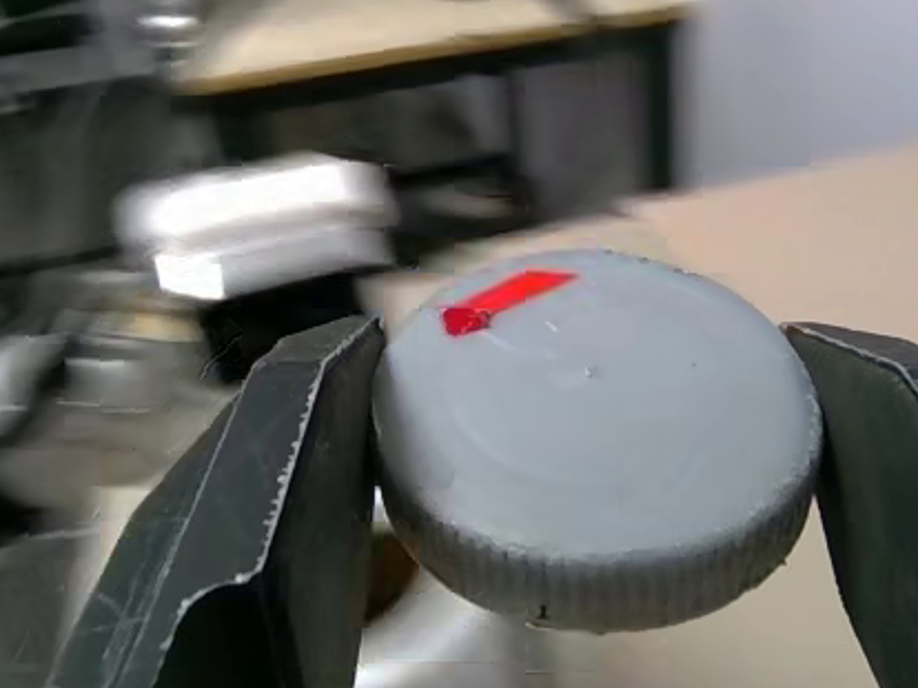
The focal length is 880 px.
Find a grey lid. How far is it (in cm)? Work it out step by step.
Pixel: (593, 431)
Edges: (378, 440), (821, 440)
Apparent size = 821 − 378 = 443 px
Actual size ≈ 4.4 cm
Depth = focal length × actual size / apparent size = 880 × 4.4 / 443 = 8.7 cm
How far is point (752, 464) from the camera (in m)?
0.084
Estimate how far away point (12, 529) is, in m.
0.283
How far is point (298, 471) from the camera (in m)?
0.069
